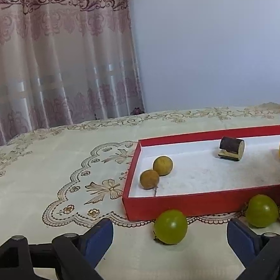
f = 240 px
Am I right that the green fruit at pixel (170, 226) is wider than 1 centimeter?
yep
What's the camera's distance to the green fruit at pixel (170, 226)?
228 millimeters
